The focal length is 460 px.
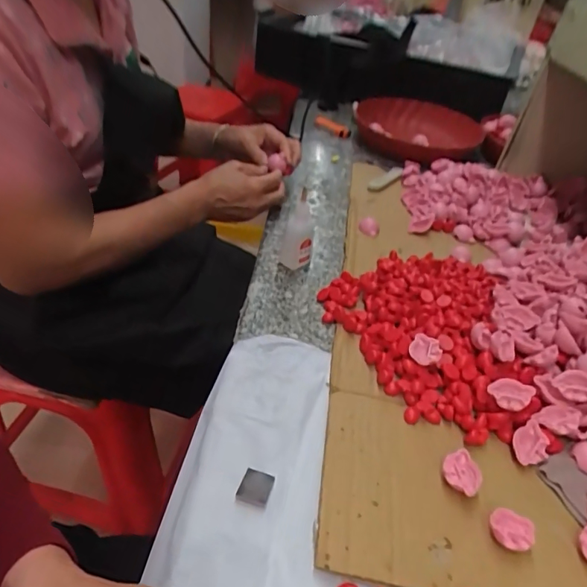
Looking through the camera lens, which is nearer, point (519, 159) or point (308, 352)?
point (308, 352)

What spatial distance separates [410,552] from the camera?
0.317m

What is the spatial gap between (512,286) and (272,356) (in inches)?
11.51

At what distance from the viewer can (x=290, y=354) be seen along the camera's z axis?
17.71 inches

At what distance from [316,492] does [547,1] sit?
89.00 inches

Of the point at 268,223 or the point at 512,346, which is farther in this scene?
the point at 268,223

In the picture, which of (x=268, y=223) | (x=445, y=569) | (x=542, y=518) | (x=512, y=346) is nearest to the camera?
(x=445, y=569)

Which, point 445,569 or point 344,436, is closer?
point 445,569

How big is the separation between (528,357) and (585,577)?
186 millimetres

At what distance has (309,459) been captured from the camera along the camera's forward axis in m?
0.366

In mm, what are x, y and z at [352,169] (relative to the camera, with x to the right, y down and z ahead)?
(104, -218, 810)

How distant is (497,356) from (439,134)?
73.0 cm

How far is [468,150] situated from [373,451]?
0.649 m

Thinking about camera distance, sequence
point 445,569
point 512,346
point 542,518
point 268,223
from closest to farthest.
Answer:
point 445,569 < point 542,518 < point 512,346 < point 268,223

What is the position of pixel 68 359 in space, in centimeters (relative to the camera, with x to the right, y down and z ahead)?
(-28.8, 8.4, 58.8)

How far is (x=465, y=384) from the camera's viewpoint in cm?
41.3

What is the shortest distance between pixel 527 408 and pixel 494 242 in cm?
30.2

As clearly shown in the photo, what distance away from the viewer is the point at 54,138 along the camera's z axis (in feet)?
1.578

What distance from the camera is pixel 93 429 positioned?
750 mm

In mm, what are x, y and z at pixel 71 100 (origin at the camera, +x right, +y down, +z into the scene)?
(-237, -206, 491)

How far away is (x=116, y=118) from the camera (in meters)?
0.557

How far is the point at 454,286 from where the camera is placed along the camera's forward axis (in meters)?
0.508

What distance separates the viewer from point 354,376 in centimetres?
43.8
